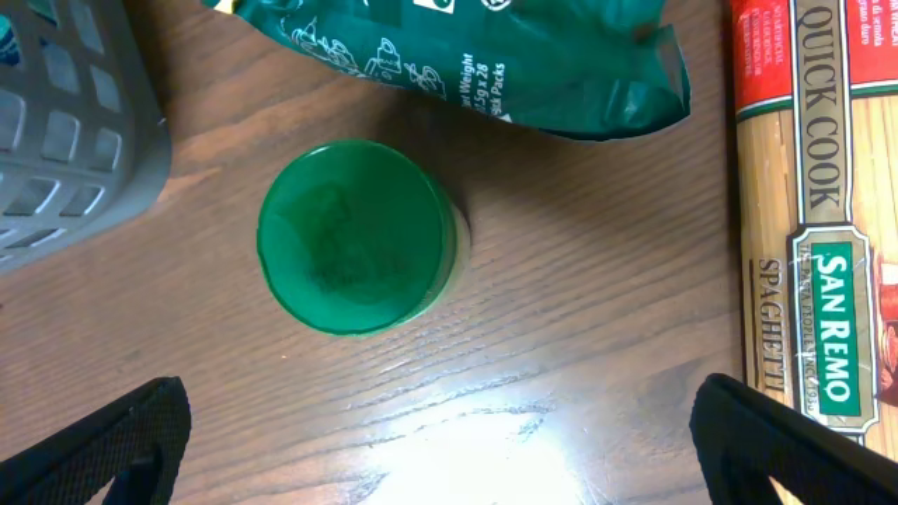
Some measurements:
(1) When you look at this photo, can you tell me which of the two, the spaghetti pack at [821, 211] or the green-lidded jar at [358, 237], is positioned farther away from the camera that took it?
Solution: The spaghetti pack is the more distant one.
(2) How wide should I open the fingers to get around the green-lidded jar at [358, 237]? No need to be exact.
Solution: It measures about 3in.
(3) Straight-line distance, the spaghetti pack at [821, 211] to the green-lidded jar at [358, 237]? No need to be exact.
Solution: 7in
